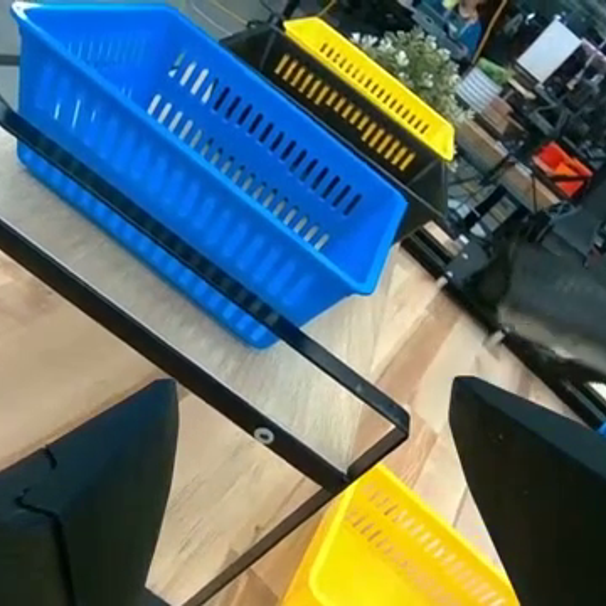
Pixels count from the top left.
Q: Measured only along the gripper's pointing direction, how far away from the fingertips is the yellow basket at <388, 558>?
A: 19.8 cm from the fingertips.
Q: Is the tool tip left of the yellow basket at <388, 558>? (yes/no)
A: yes
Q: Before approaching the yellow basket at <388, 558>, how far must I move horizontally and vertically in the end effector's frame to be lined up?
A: Shift 7.5 cm to the right and 23.6 cm down.
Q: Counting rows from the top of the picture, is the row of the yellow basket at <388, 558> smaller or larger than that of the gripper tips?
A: The row number is larger for the yellow basket at <388, 558>.
